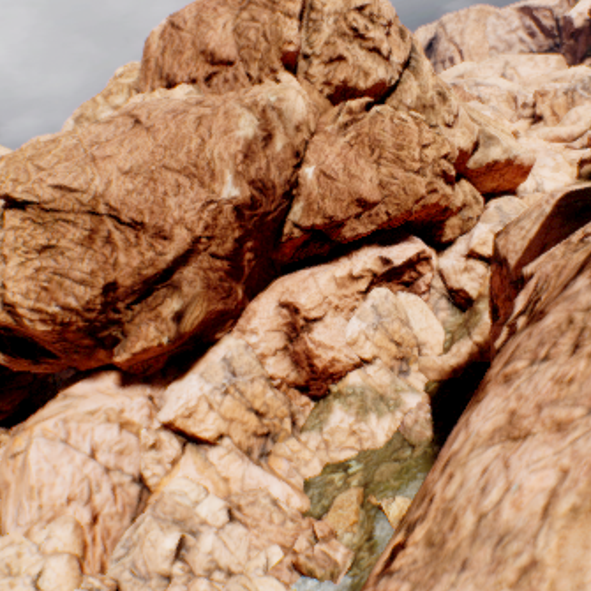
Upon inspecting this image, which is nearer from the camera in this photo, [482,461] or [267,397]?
[482,461]

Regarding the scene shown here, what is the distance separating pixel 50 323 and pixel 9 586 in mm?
12337

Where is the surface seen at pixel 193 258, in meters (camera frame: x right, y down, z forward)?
(-6.00, -2.43, 35.26)

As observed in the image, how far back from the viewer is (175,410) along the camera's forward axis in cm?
3650

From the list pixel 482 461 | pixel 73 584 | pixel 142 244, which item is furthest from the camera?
pixel 142 244

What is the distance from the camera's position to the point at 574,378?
785cm

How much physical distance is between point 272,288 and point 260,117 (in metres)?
12.7

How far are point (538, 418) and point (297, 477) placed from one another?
32.5 metres

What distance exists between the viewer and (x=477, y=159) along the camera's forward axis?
1799 inches

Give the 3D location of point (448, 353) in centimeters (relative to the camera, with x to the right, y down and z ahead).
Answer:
(1194, 436, 4329)

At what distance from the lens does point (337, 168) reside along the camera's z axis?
4021 cm

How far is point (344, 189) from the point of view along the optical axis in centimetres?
4029

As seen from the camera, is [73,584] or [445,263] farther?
[445,263]

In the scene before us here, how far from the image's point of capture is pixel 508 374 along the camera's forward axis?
9.33 metres

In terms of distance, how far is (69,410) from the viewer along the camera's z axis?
3445cm

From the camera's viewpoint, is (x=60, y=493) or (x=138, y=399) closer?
(x=60, y=493)

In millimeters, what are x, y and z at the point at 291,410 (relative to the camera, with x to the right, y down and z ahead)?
(-6, 7659, 40773)

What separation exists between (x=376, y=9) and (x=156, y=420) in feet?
111

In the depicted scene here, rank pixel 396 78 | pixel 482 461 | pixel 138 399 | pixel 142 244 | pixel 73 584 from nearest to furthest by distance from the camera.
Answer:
1. pixel 482 461
2. pixel 73 584
3. pixel 142 244
4. pixel 138 399
5. pixel 396 78

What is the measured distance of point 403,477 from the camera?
33.9m

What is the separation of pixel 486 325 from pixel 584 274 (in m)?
33.4

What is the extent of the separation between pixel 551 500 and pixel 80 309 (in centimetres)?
3145

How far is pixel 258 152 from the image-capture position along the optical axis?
3684 cm
